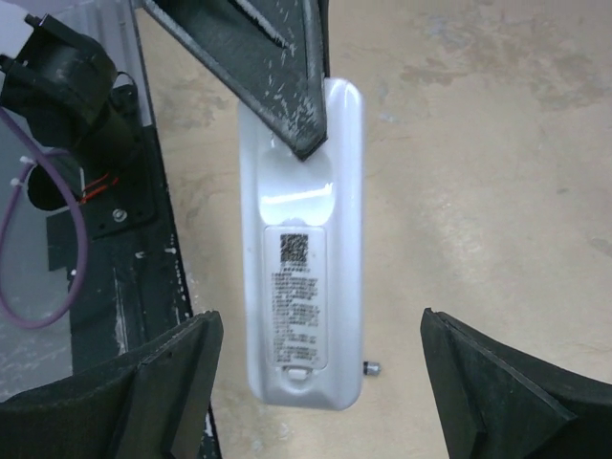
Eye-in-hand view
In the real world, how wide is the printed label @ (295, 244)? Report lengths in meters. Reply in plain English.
The printed label @ (295, 244) is approximately 0.022 m in width.
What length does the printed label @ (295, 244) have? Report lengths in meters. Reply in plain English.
Taking its longest dimension, the printed label @ (295, 244) measures about 0.053 m.
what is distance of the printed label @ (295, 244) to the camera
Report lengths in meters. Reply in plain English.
From the viewpoint of this photo, the printed label @ (295, 244) is 0.153 m away.
